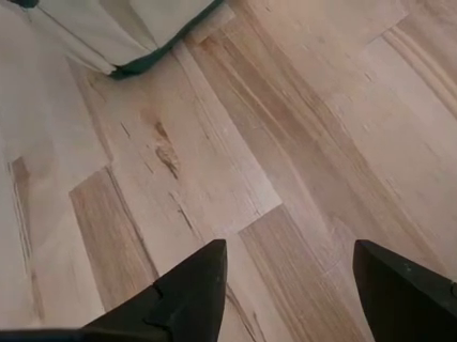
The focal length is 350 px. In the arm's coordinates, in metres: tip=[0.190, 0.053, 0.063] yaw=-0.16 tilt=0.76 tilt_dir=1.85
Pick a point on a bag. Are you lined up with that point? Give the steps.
Bag: at (130, 33)
Going straight down, the gripper lands at: (341, 272)
Offset right in the image ≈ -0.125 m
Offset up in the image ≈ 0.158 m
Image right, in the arm's axes = (cos(yaw), sin(yaw)) = (cos(-0.16), sin(-0.16)) = (0.987, -0.159)
Image up, in the arm's axes = (-sin(yaw), cos(yaw)) = (0.159, 0.987)
Move = offset right × image right + offset up × image up = -0.125 × (0.987, -0.159) + 0.158 × (0.159, 0.987) = (-0.098, 0.176) m
New position = tip + move = (0.190, 0.053) + (-0.098, 0.176) = (0.092, 0.229) m
Length of the move = √((-0.098)² + 0.176²) = 0.201 m
Lined up (within 0.02 m)? 0.201 ≥ 0.02, so no
